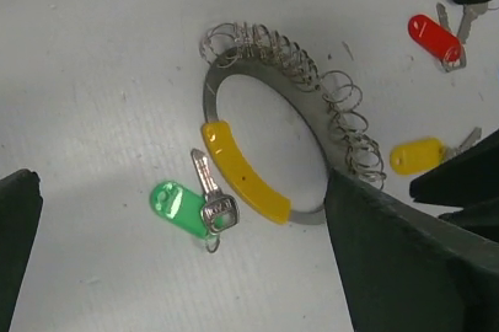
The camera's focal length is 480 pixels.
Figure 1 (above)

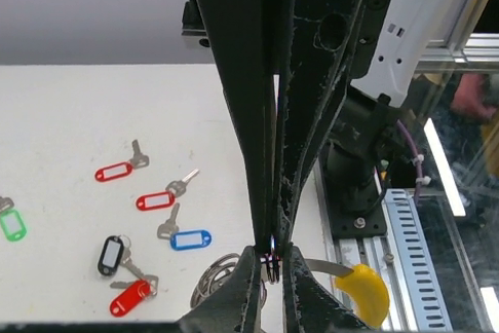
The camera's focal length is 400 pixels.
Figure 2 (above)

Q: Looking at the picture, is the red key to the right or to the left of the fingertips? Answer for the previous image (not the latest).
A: Right.
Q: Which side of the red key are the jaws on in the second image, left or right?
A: Right.
